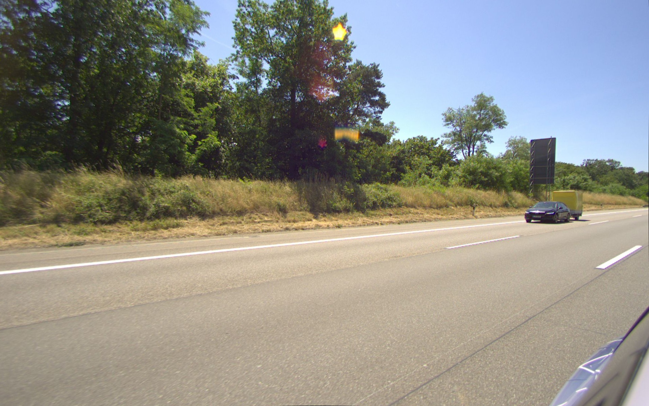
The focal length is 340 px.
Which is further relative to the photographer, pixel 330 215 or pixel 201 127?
pixel 201 127

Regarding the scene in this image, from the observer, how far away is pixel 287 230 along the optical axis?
50.6 ft

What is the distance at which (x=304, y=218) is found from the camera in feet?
58.8

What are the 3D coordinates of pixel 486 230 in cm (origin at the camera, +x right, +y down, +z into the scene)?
(778, 140, 1568)

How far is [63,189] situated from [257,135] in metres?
14.9

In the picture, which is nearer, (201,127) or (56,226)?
(56,226)

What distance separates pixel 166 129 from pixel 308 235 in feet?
36.4

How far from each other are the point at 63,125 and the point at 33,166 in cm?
314

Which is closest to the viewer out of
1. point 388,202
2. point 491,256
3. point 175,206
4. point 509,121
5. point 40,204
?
point 491,256

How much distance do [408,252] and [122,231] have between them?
10.0 m

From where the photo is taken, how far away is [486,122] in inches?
2031

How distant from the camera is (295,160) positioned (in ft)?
87.0

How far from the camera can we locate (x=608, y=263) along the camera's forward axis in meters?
8.08

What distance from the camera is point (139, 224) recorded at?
12920mm

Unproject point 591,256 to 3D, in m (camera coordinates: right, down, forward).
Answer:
(7.09, 1.43, 8.77)

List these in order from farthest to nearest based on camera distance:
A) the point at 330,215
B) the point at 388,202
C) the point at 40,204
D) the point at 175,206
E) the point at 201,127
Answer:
the point at 388,202 > the point at 201,127 > the point at 330,215 > the point at 175,206 > the point at 40,204

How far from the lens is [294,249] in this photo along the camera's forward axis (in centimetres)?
966

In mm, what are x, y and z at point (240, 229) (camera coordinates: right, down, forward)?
(-3398, 1249, 14367)

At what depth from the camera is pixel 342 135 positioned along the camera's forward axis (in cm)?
2865

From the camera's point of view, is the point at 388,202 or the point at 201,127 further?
the point at 388,202

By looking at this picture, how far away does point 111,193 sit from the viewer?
13.5 m

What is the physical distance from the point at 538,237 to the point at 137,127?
77.8 ft

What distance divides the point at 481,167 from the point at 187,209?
3443 cm
